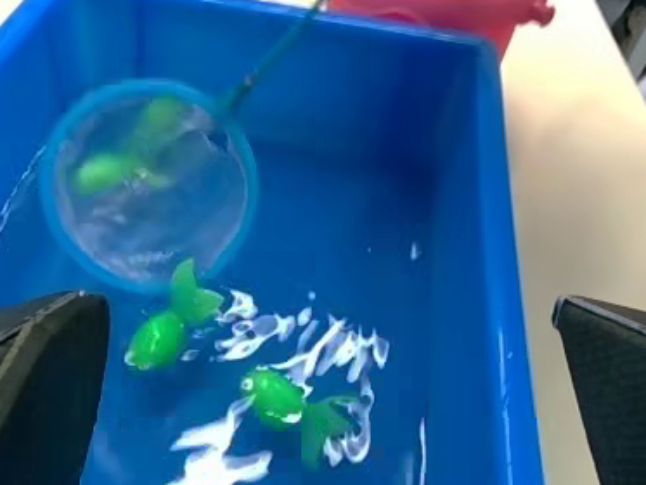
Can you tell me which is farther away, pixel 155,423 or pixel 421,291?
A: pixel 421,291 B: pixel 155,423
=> A
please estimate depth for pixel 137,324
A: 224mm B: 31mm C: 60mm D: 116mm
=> A
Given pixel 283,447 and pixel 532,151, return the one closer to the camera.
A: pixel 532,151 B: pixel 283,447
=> B
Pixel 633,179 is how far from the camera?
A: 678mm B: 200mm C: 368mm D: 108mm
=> C
